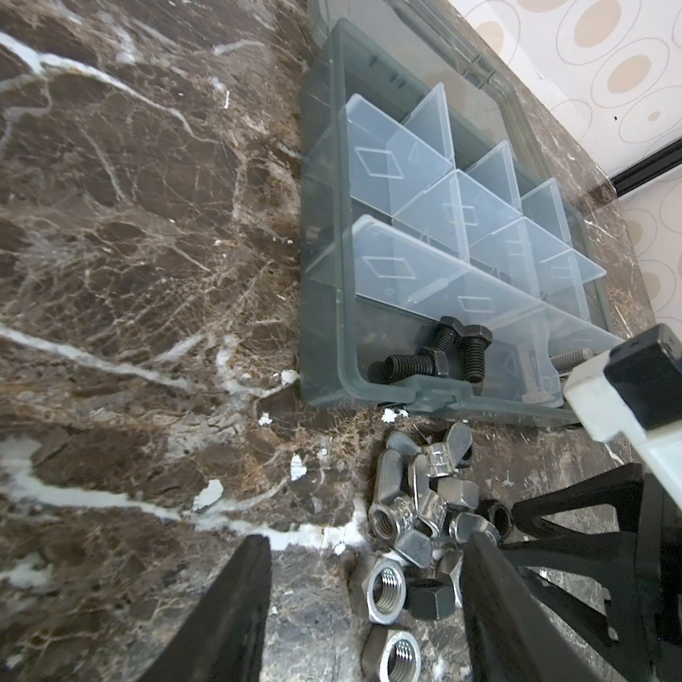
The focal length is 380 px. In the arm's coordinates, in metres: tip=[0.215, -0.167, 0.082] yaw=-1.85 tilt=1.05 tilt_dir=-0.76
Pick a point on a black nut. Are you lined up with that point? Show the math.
Black nut: at (431, 595)
Where the gripper would land if it went straight down: (236, 547)
Error right in the image ≈ 0.088 m
Error up in the image ≈ -0.021 m
Image right, in the arm's axes = (cos(yaw), sin(yaw)) = (cos(-1.85), sin(-1.85)) = (-0.276, -0.961)
Image up, in the arm's axes = (-sin(yaw), cos(yaw)) = (0.961, -0.276)
Move = error right · image right + error up · image up = 0.088 · (-0.276, -0.961) + (-0.021) · (0.961, -0.276) = (-0.044, -0.079) m
Target = tip + move = (0.215, -0.167) + (-0.044, -0.079) = (0.171, -0.246) m
Distance to move = √((-0.044)² + (-0.079)²) = 0.090 m
Lined up (within 0.02 m)? 0.090 ≥ 0.02, so no
